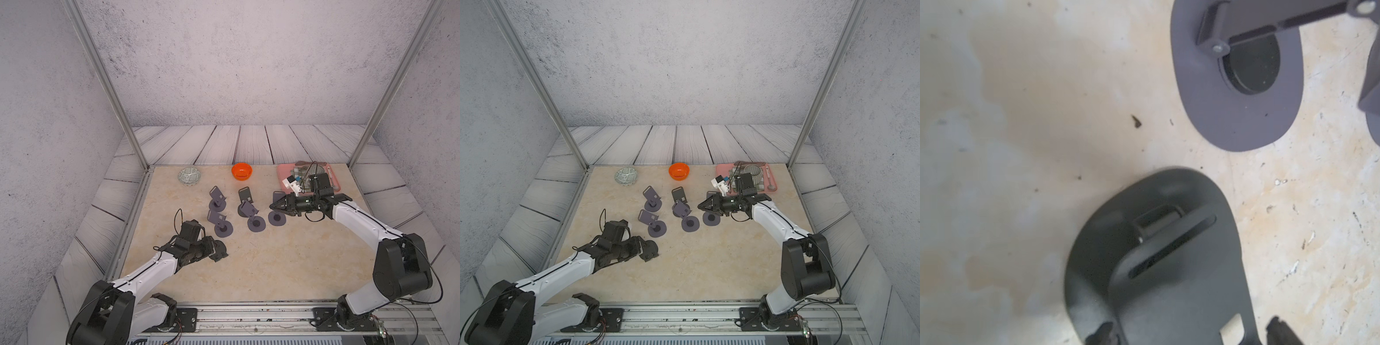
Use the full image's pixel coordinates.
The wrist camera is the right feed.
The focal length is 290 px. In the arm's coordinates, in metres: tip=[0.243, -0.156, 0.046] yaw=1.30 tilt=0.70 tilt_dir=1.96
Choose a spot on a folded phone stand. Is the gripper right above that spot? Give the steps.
Folded phone stand: pixel (1165, 273)
Spot straight below the gripper: (1154, 301)
Error right in the image ≈ 0.005 m
Error up in the image ≈ 0.009 m
Image right, in the arm's axes = (cos(yaw), sin(yaw)) = (cos(1.30), sin(1.30)) = (0.267, 0.964)
Image up, in the arm's axes = (-sin(yaw), cos(yaw)) = (-0.964, 0.267)
Move = error right × image right + error up × image up = 0.005 × (0.267, 0.964) + 0.009 × (-0.964, 0.267) = (-0.007, 0.007) m
New position = tip + move = (0.243, -0.156) + (-0.007, 0.007) = (0.236, -0.149) m
Distance to move = √((-0.007)² + 0.007²) = 0.010 m
Lined up (within 0.02 m)? 0.010 < 0.02, so yes
